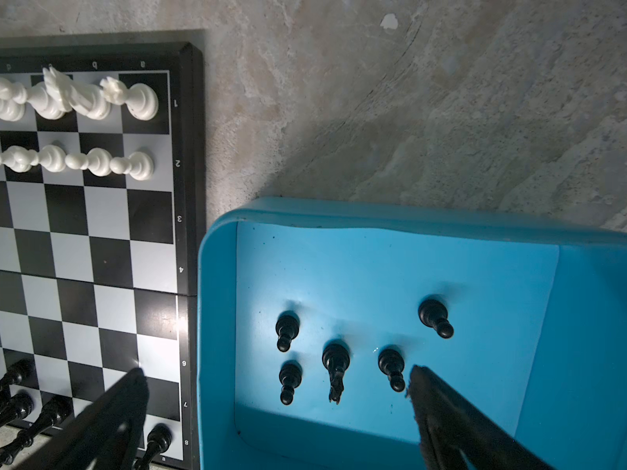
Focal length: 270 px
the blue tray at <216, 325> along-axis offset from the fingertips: 5 centimeters
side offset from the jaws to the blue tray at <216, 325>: 3 centimeters left
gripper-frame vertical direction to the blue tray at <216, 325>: down
